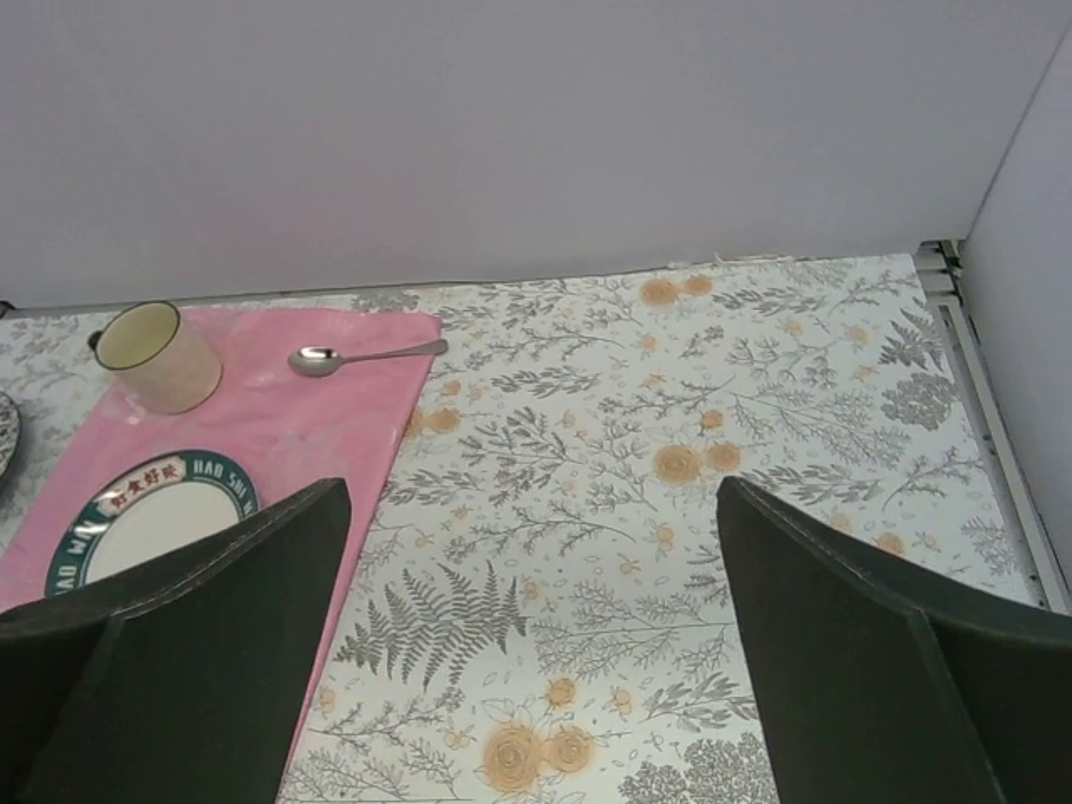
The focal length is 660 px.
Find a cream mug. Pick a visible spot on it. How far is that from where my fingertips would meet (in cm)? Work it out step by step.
Where the fingertips would meet: at (530, 494), depth ≈ 14.9 cm
Cream mug: at (154, 350), depth ≈ 68.1 cm
Ahead = object depth - fingertip depth = 68.1 - 14.9 = 53.2 cm
Right of the fingertips ≈ -39.7 cm
Down from the fingertips ≈ -8.0 cm
Distance = sqrt(ahead^2 + right^2 + down^2) = sqrt(53.2^2 + (-39.7)^2 + (-8.0)^2) = 66.9 cm
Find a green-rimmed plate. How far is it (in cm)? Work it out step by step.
Position in the image: (185, 494)
Edges: (58, 548), (243, 470)
Size in pixels = sqrt((243 - 58)^2 + (548 - 470)^2) = 201 px
Actual size ≈ 18.3 cm
Distance = focal length * actual size / size in pixels = 660 * 18.3 / 201 = 60.1 cm
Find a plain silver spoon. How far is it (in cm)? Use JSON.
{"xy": [314, 360], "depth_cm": 68.7}
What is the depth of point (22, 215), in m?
0.736
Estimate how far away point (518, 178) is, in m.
0.641
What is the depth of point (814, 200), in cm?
63.4
